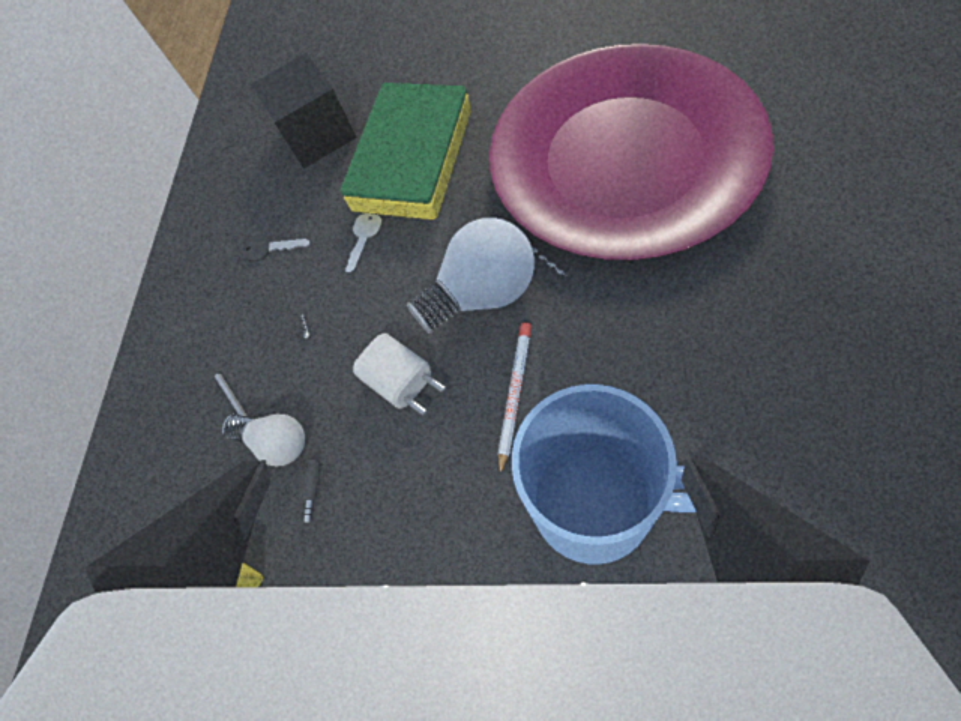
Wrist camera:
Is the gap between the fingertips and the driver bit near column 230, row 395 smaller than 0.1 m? no
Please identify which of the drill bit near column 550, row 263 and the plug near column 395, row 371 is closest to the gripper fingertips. plug
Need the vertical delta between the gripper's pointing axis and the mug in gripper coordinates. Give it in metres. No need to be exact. down: 0.13
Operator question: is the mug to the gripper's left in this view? no
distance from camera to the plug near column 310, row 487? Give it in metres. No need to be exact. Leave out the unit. 0.37
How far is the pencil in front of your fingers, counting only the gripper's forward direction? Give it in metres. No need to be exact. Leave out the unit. 0.19
